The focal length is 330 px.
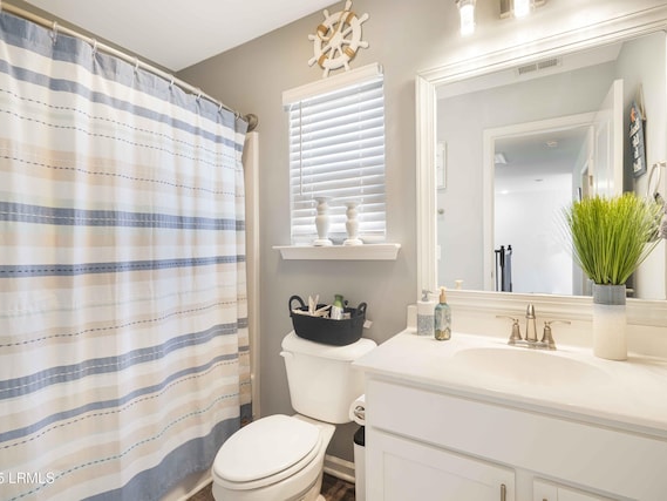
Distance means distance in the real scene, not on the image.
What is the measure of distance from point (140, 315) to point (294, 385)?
73 centimetres

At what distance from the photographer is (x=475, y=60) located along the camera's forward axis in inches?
52.0

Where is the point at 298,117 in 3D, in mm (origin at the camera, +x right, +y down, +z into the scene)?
(-191, -720, 1803)

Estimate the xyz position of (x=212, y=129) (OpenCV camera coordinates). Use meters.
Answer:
(-0.61, -0.61, 1.68)

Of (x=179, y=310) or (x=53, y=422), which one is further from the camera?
(x=179, y=310)

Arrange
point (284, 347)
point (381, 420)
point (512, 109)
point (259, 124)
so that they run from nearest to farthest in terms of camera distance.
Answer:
point (381, 420) < point (512, 109) < point (284, 347) < point (259, 124)

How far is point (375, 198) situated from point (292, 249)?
50 cm

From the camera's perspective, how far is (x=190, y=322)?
1.56 metres

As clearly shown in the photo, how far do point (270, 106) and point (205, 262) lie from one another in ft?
3.09

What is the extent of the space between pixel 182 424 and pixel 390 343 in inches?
41.0

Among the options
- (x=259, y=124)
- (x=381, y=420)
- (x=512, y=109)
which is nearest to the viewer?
(x=381, y=420)

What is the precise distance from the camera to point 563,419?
778 millimetres

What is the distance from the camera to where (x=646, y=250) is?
3.54 feet

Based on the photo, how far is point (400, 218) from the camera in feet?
4.93

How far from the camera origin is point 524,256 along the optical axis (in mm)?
1297

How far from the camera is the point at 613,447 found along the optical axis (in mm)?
729

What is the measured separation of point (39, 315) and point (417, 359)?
4.08 feet

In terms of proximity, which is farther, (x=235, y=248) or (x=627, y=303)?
(x=235, y=248)

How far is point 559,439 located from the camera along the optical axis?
0.78m

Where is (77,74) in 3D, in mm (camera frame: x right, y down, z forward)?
(-899, -619, 1176)

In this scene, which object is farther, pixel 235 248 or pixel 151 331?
pixel 235 248

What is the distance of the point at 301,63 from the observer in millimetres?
1759

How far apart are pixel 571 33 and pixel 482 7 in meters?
0.35
